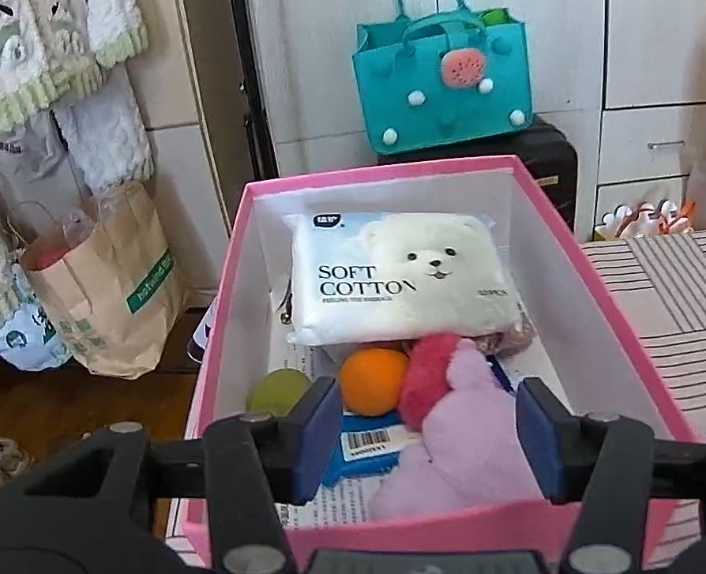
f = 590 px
- How far are the point at (647, 137) and the point at (237, 141) from each other, in centimetres?
- 96.8 cm.
- From the point at (201, 2), how far is the point at (464, 449), in centimetres?
- 119.6 cm.
- Report the depth value at the point at (89, 384). Use centimetres.
- 135.9 cm.
- distance camera the point at (315, 373)
Use centimetres.
- 40.8 cm.
- Compute the depth of the point at (201, 2) in camera coordinates. Use centimetres.
- 116.5 cm.
- So how far away from us is the point at (464, 449) in this picture, in centimetres?
- 28.0 cm.
- I'd like to know which is nearer the camera: the point at (522, 463) or the point at (647, 137).
- The point at (522, 463).
